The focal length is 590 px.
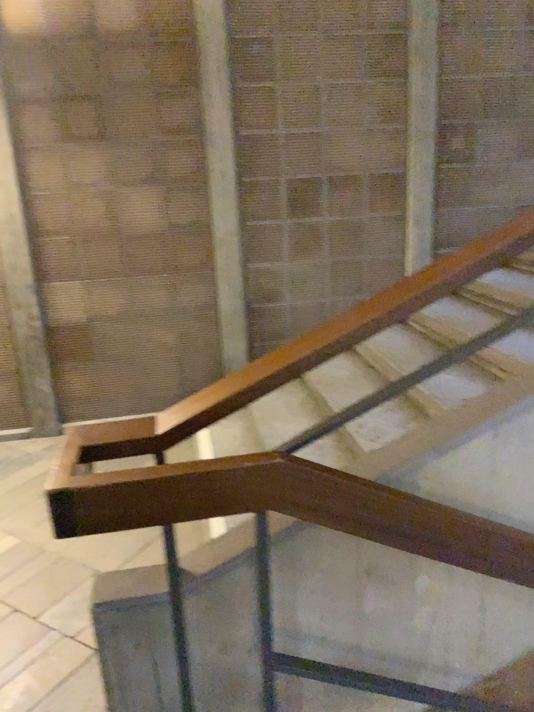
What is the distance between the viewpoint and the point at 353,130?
351 centimetres

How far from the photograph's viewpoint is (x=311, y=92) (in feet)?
11.2

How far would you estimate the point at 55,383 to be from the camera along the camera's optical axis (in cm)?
362

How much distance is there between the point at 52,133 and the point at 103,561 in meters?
2.28

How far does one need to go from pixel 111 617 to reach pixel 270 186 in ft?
8.69

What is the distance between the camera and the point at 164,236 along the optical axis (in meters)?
3.49

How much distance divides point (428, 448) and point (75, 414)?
106 inches

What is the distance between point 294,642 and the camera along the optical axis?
155 cm

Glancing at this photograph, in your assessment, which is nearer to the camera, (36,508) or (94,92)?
(36,508)

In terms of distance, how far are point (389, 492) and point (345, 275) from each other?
8.36ft

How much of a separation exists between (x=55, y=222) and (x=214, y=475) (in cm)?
263

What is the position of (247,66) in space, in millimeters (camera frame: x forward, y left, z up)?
(3311, 102, 1576)

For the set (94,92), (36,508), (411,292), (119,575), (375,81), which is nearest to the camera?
(411,292)

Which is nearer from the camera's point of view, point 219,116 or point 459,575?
point 459,575

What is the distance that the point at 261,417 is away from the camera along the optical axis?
295cm

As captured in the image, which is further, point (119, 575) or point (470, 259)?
point (119, 575)

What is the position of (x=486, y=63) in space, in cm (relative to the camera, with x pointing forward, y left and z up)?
(348, -130, 167)

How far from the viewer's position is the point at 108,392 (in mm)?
3684

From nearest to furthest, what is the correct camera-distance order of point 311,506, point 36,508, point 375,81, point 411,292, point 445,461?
point 311,506 < point 411,292 < point 445,461 < point 36,508 < point 375,81

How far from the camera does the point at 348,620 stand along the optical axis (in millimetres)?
1601

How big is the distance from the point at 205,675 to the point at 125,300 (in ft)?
7.89

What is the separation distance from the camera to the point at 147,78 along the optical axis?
10.6 feet

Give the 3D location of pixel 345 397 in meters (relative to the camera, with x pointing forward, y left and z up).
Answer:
(2.86, -0.38, -0.24)
